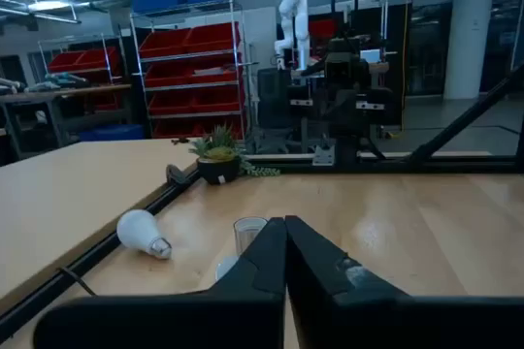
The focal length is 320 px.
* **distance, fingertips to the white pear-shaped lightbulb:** 0.398m
